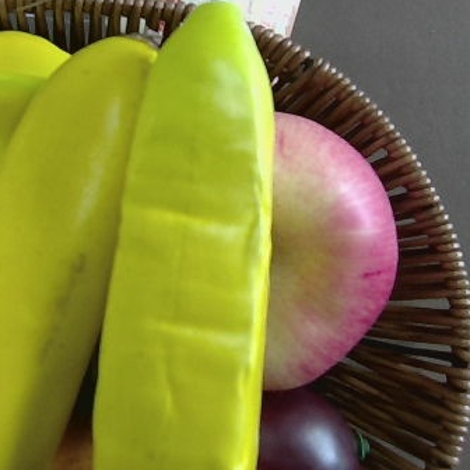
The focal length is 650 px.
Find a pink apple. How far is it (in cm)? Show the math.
Position in the image: (335, 265)
Edges: (329, 368), (339, 136)
Size in the image = sqrt((339 - 329)**2 + (368 - 136)**2) = 232 px
True size ~ 6.5 cm
Depth = focal length * true size / size in the image = 650 * 6.5 / 232 = 18.2 cm
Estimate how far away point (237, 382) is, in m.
0.120
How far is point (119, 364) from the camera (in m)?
0.124
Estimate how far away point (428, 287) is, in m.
0.214
